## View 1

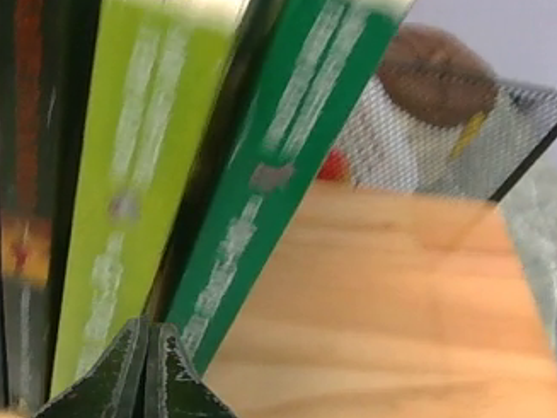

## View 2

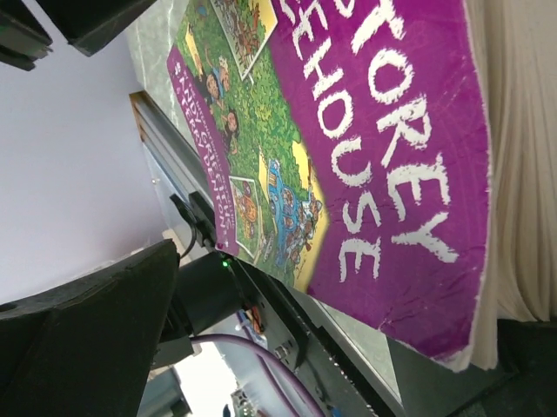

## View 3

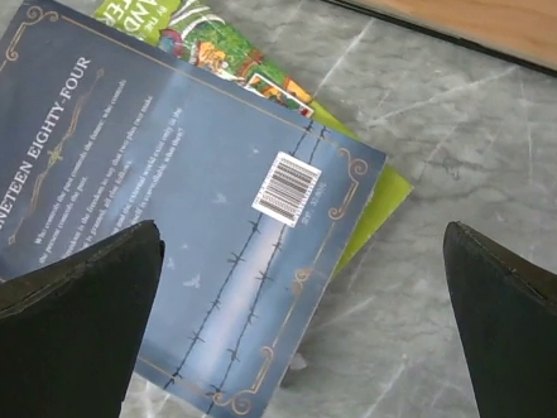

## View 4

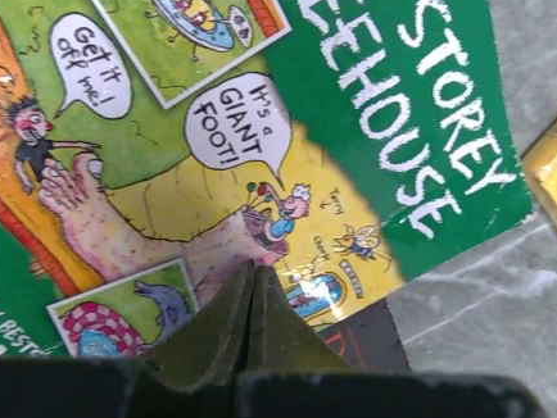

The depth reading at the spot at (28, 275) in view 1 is 0.172m.
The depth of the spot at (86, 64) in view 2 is 0.404m.
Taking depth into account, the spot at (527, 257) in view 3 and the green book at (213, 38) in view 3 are 0.210m apart.
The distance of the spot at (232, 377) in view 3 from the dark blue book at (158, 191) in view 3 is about 0.095m.
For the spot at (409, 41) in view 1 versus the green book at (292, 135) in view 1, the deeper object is the spot at (409, 41) in view 1.
